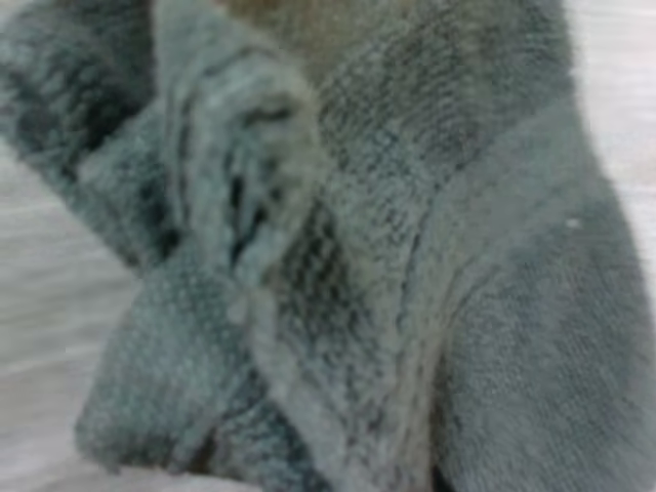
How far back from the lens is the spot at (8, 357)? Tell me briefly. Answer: The depth is 10.1 centimetres.
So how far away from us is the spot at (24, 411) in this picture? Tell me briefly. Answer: 10.3 centimetres.
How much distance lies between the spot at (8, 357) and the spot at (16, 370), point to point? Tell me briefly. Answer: It's about 0.3 centimetres.
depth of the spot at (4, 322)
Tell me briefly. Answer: Its depth is about 10.0 centimetres.
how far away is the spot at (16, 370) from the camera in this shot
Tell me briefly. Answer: I'd estimate 10.2 centimetres.
